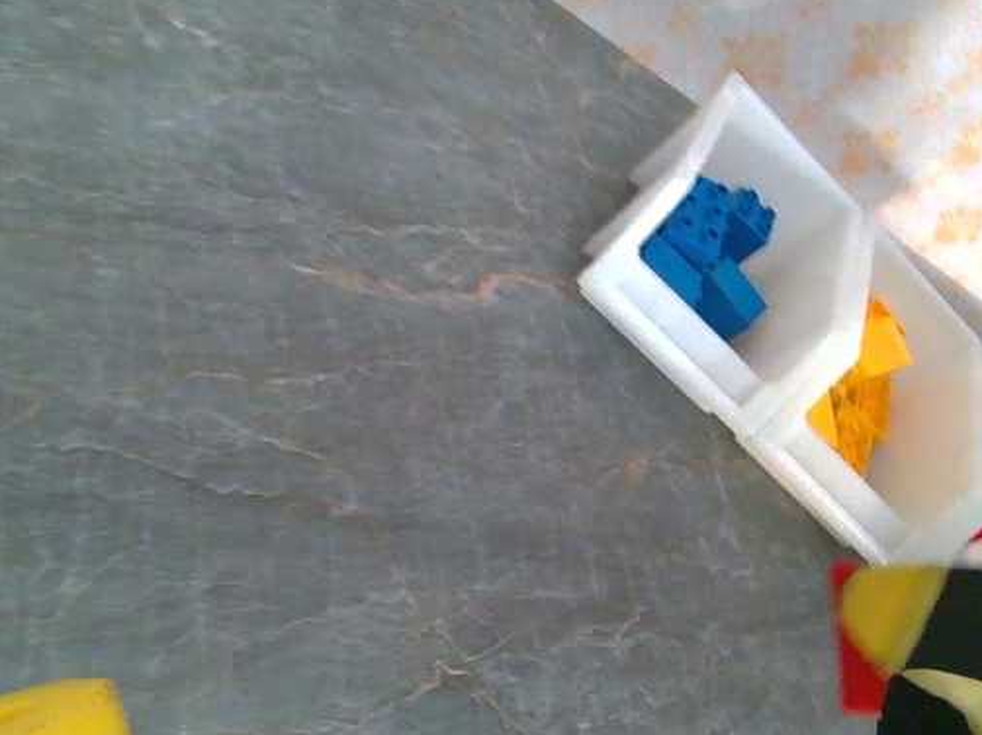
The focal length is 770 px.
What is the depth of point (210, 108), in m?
0.320
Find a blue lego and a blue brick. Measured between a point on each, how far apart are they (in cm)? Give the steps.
Blue lego: pixel (730, 305), depth ≈ 42.6 cm
Blue brick: pixel (658, 253), depth ≈ 40.4 cm
Gap across the image ≈ 5.1 cm
Depth gap = 42.6 - 40.4 = 2.2 cm
Total distance = √(gap across the image² + depth gap²) = √(5.1² + 2.2²) = 5.6 cm
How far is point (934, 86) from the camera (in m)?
0.604
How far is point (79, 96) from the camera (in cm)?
28.7
